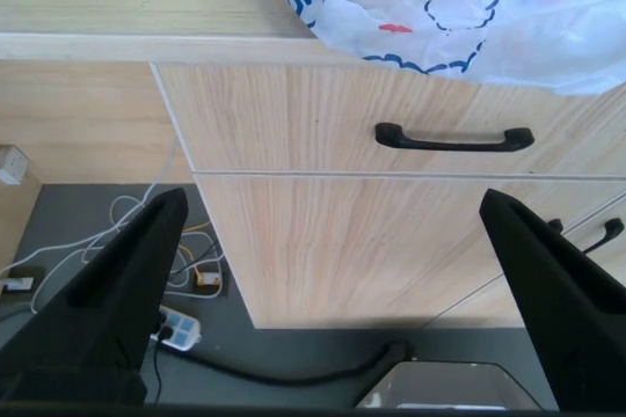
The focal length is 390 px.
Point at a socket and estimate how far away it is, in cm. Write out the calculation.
Pixel: (8, 166)
Edge pixels: (2, 181), (17, 148)
Apparent size = √((17 − 2)² + (181 − 148)²) = 36 px
Physical size ≈ 9.3 cm
Distance = focal length × physical size ÷ apparent size = 390 × 9.3 ÷ 36 = 100.8 cm
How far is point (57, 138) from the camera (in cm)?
98.9
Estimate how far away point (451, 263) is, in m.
0.587
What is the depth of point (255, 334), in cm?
100.9
